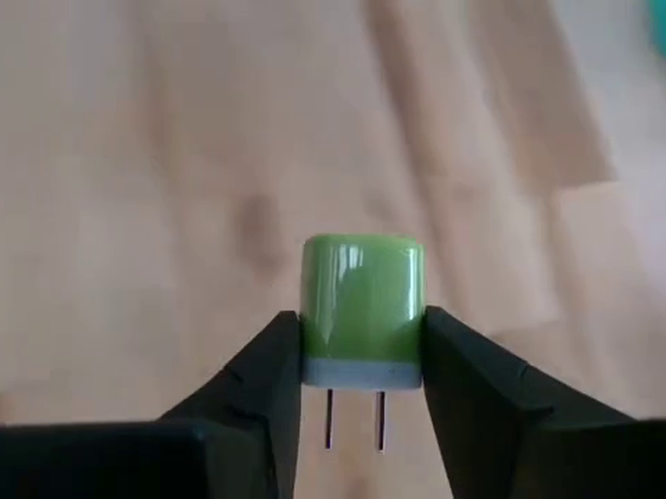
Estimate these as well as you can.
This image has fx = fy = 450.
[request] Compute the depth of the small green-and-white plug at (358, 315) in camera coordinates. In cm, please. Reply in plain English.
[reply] The range from the camera to the small green-and-white plug at (358, 315) is 9.9 centimeters.
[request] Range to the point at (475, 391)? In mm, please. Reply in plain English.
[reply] The camera is separated from the point at (475, 391) by 74 millimeters.
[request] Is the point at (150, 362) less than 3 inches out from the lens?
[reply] No.
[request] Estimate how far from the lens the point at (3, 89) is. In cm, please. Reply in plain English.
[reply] The point at (3, 89) is at a depth of 17.5 centimeters.
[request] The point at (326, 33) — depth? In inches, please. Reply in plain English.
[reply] Looking through the camera, the point at (326, 33) is about 7.6 inches away.
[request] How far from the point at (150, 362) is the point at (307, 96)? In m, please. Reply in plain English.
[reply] A string stretched from the point at (307, 96) to the point at (150, 362) would measure 0.121 meters.
